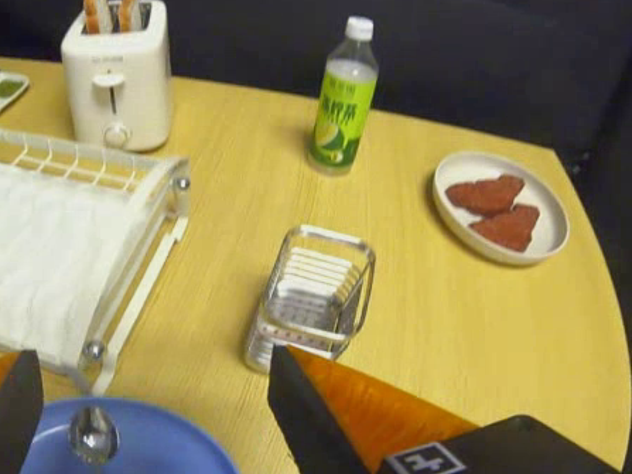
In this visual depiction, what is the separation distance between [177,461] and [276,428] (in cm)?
7.6

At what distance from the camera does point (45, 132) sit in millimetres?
517

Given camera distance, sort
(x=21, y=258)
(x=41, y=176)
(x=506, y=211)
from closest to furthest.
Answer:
(x=21, y=258) < (x=41, y=176) < (x=506, y=211)

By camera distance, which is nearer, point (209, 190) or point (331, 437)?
point (331, 437)

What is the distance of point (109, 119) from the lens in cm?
46.5

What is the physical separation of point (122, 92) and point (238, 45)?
12.93 inches

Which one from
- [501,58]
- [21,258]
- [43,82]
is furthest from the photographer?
[501,58]

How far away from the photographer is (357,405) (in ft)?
0.387

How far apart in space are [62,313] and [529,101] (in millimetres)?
851

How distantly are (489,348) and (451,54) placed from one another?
1.858 feet

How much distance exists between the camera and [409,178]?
58.1 centimetres

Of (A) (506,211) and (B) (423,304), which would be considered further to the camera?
(A) (506,211)

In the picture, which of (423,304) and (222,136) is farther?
(222,136)

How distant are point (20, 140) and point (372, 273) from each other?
374mm

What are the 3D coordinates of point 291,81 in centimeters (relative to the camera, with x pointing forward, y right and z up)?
(75.6, -3.0, 30.2)

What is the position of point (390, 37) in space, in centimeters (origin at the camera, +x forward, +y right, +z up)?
(69.7, 14.5, 36.1)

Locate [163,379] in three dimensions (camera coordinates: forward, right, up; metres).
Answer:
(0.326, -0.107, -0.128)

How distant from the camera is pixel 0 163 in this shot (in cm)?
44.4

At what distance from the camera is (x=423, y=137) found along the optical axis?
2.187ft

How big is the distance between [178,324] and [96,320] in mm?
70

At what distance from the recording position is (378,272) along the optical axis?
451 mm

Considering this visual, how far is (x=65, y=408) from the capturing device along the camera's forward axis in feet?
0.875

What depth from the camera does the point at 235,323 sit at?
0.381 meters
